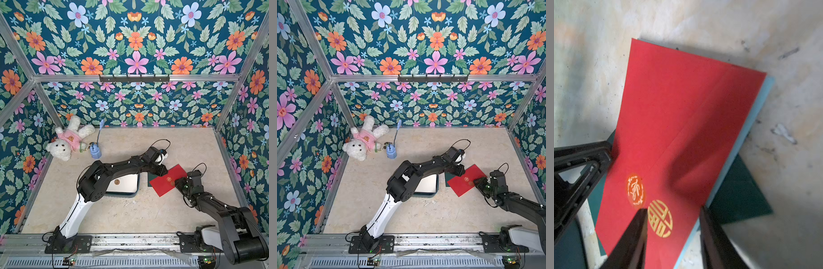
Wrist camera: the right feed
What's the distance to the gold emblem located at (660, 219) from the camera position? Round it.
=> The estimated depth of the gold emblem located at (660, 219) from the camera is 11 cm.
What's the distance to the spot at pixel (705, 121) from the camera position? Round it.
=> The estimated depth of the spot at pixel (705, 121) from the camera is 9 cm.
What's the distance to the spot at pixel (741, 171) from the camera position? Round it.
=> The estimated depth of the spot at pixel (741, 171) from the camera is 9 cm.
